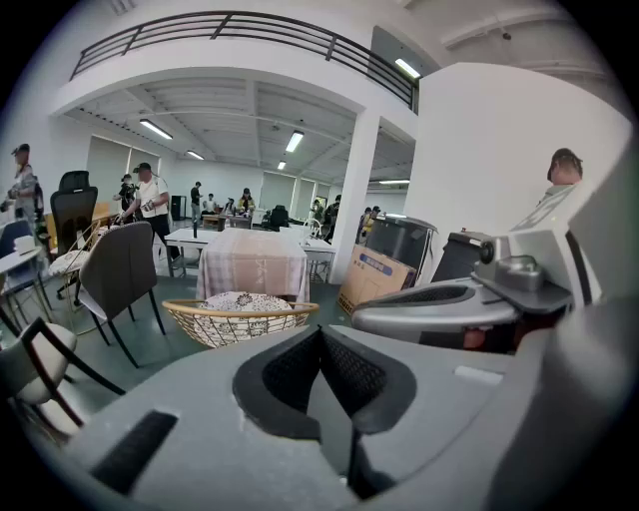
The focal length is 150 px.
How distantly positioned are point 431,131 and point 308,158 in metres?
3.733

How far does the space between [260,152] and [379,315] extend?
543.0cm

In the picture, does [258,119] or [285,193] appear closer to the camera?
[258,119]

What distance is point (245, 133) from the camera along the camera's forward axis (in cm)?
283.1

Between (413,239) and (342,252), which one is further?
(342,252)

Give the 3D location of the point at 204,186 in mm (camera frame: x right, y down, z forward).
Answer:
(-4251, -2436, 4482)

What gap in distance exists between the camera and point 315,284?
2013 millimetres

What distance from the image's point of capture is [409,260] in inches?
51.77

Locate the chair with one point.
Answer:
(237, 317)

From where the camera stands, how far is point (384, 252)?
1.410 meters

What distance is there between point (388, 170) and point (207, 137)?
203.76 inches

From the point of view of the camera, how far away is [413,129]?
169.4 cm

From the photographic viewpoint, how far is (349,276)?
1.560m

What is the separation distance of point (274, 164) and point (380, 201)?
4218 millimetres

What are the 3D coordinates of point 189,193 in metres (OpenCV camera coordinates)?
(-4.772, -2.165, 4.278)

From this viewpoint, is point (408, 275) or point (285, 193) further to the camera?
point (285, 193)

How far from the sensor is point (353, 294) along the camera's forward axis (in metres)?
1.477

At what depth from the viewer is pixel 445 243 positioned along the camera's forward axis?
4.735 feet
